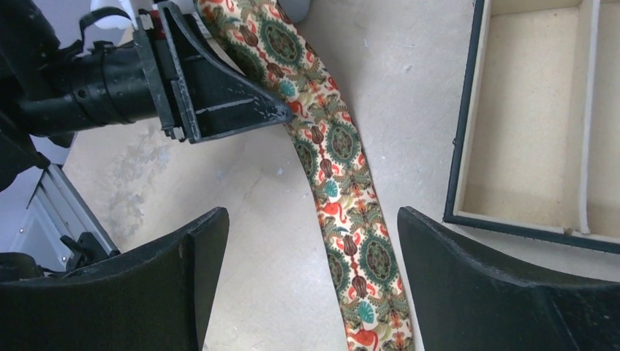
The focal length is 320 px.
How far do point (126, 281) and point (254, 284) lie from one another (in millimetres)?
270

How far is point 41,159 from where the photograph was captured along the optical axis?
239mm

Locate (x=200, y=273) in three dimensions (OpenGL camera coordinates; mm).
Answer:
(-41, -33, -113)

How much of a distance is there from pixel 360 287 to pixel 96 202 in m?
0.437

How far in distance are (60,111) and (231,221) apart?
180mm

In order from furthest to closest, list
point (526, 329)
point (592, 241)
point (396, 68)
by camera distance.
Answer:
point (396, 68) → point (592, 241) → point (526, 329)

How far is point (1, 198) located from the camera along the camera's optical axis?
0.545m

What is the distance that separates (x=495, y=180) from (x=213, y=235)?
0.668 ft

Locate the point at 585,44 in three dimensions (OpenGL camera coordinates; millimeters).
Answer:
(162, 82, -189)

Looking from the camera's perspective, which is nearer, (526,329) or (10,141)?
(526,329)

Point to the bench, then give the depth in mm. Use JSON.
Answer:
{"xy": [241, 190], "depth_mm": 350}

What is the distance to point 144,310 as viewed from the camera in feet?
0.250

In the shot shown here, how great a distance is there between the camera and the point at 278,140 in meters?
0.335

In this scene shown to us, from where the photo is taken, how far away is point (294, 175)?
0.320 metres

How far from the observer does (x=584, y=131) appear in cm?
17.4

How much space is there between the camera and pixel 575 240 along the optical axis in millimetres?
171

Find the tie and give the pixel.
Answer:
(343, 183)

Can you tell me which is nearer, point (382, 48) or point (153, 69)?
point (153, 69)

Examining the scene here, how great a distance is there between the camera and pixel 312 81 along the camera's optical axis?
10.91 inches
